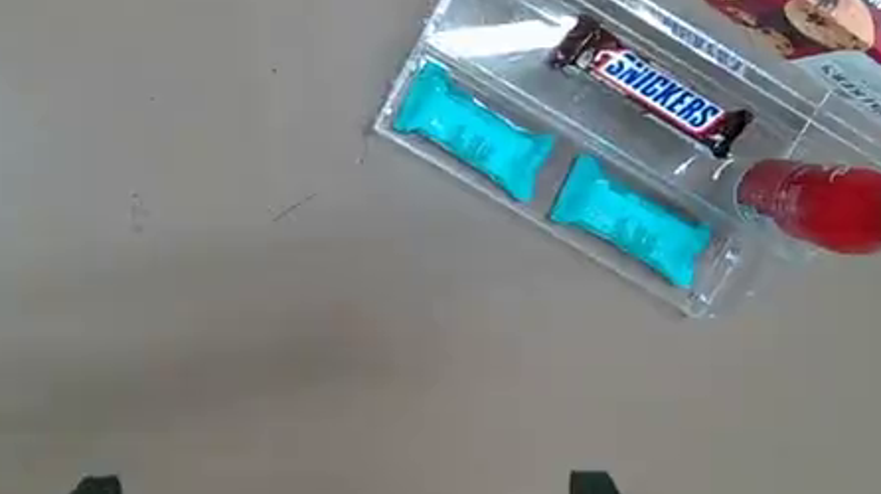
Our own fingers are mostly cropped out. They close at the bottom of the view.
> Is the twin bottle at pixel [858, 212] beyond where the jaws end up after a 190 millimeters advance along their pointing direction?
Yep.
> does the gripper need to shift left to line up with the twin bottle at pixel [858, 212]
Nope.
